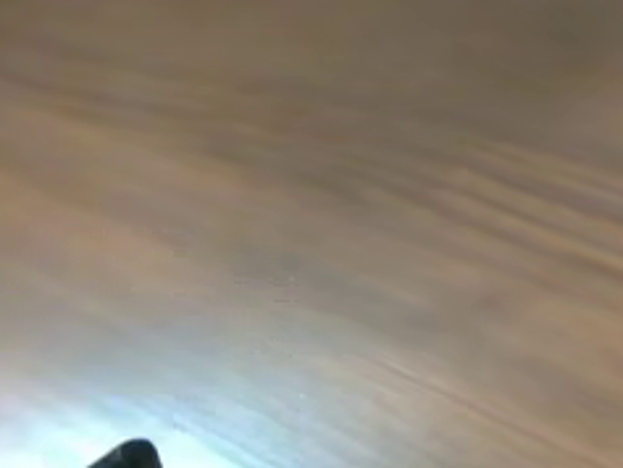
- camera range to point (x=592, y=177) (inches): 12.9
- range to point (x=345, y=285) (inches): 15.5
- depth at point (x=30, y=198) (inches): 21.8
- Euclidean point (x=264, y=345)–point (x=103, y=222) (inches): 5.6
- point (x=166, y=295) z distance from camera (inches): 18.3
